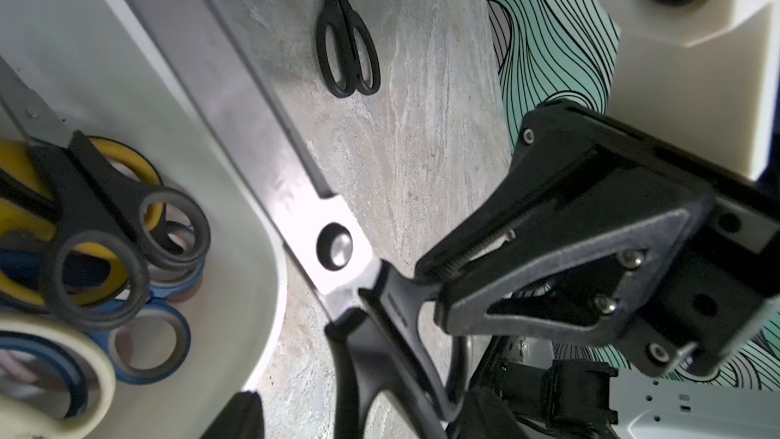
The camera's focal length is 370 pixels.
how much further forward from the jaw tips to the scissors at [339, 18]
267 millimeters
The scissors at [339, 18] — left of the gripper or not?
yep
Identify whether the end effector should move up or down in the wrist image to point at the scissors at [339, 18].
up
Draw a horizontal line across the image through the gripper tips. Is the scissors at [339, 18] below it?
nope
